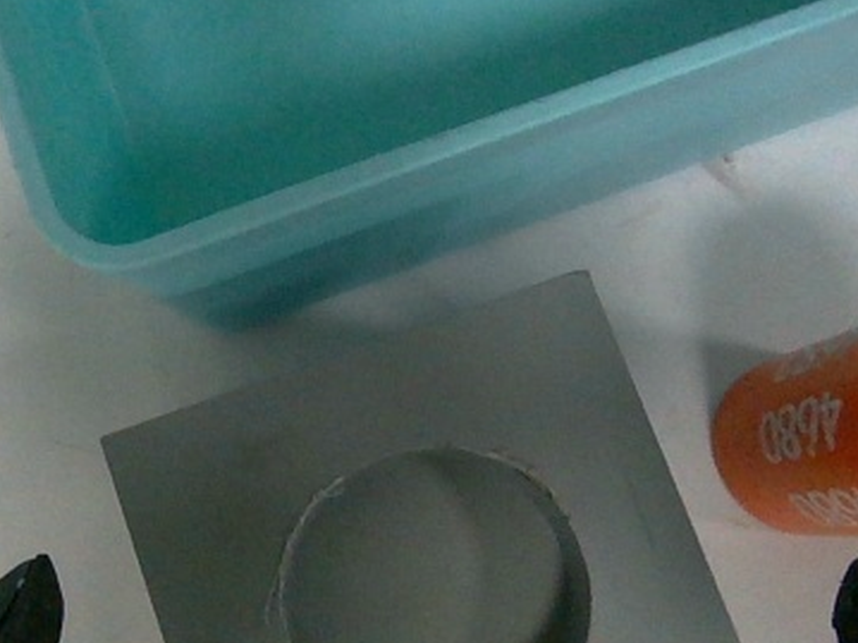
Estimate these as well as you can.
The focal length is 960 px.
(1) Need the vertical delta between the gripper's pointing axis and the cube at <438, 608> in tool coordinates.
Solution: down 50 mm
(2) how far forward along the gripper's pointing direction is the cube at <438, 608> relative to the finger tips
Solution: about 46 mm
